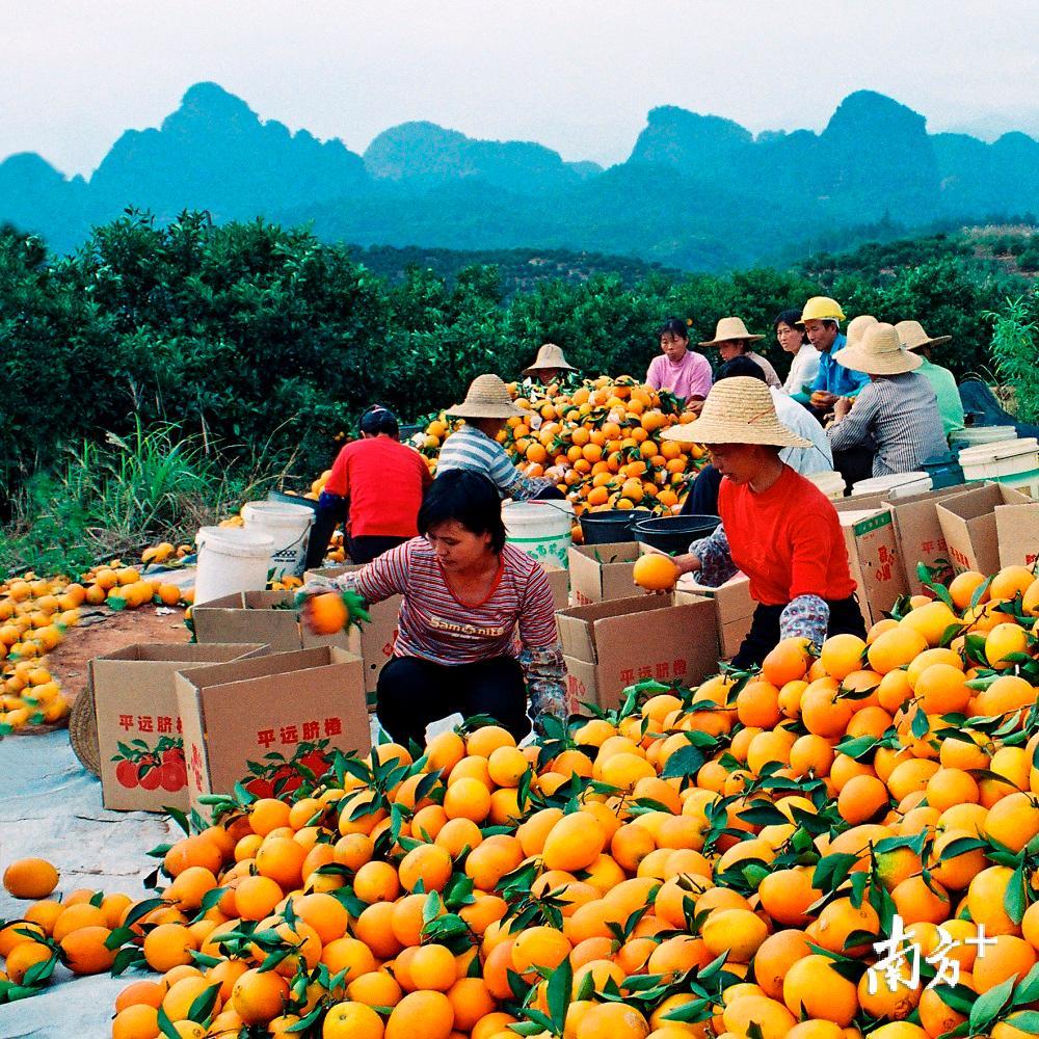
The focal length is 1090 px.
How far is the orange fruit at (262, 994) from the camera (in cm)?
194.8
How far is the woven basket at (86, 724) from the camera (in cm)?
417.2
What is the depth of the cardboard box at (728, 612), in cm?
372.1
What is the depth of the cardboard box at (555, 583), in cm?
505.5
